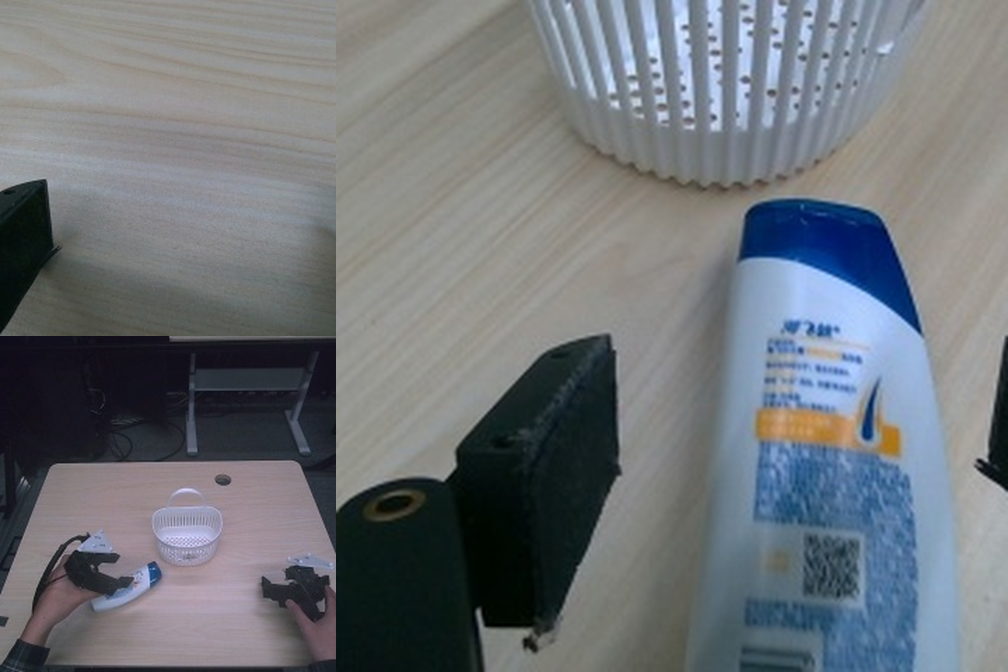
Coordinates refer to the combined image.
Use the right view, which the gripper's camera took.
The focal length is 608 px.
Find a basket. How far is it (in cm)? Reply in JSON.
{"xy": [721, 85], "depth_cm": 16.8}
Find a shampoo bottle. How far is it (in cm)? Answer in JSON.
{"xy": [832, 463], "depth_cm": 13.7}
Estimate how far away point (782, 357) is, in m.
0.147
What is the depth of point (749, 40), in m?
0.182
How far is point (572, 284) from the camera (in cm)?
19.3
